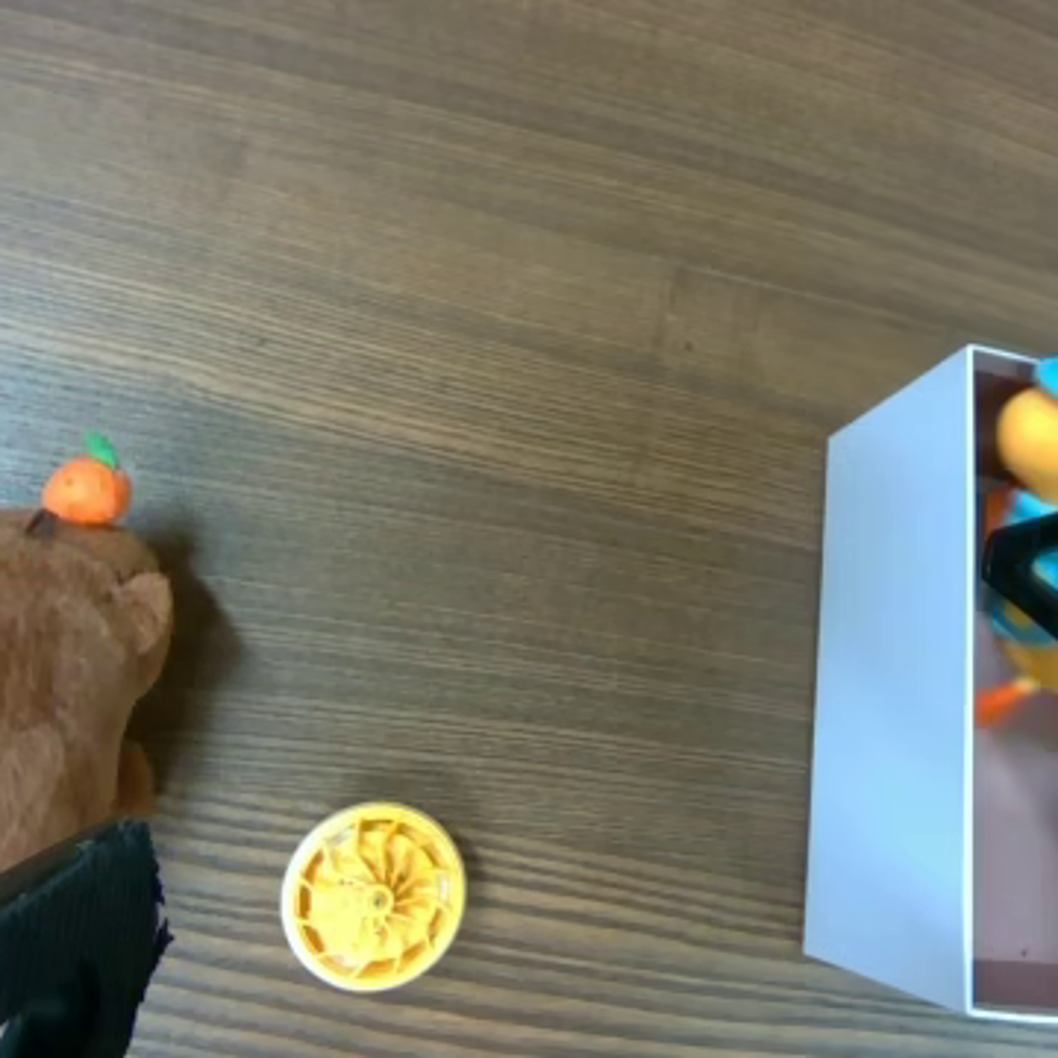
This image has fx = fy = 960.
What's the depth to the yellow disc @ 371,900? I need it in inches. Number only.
10.6
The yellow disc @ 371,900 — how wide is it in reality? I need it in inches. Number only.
2.0
